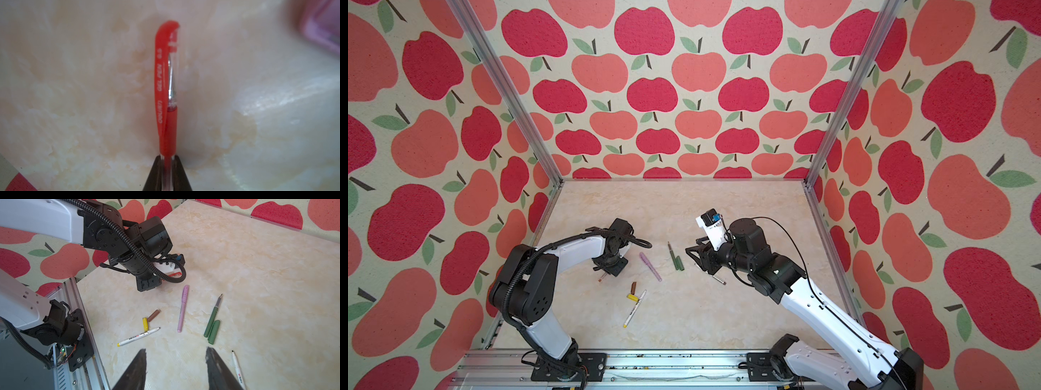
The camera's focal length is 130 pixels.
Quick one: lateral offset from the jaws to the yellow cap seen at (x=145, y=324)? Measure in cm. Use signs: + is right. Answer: -8.5
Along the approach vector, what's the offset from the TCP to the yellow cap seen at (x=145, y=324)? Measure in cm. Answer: 23.5
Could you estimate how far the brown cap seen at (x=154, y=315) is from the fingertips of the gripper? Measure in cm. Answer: 32.4
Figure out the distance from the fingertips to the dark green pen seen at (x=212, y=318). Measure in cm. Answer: 28.3
